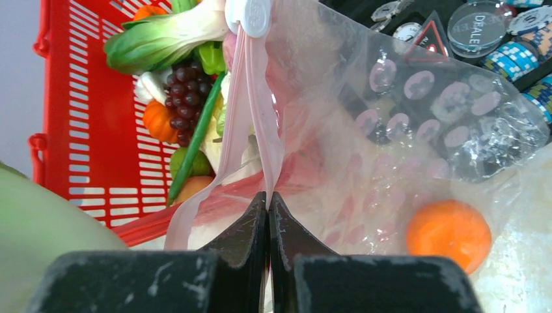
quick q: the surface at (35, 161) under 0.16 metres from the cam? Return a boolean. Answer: False
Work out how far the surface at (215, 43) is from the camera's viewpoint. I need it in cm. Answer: Around 39.2 centimetres.
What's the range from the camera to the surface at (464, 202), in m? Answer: Around 0.326 metres.
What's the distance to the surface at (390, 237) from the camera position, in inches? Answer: Around 13.6 inches.
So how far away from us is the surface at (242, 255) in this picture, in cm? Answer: Around 7.2 centimetres.
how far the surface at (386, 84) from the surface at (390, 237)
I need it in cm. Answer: Around 18.7 centimetres.
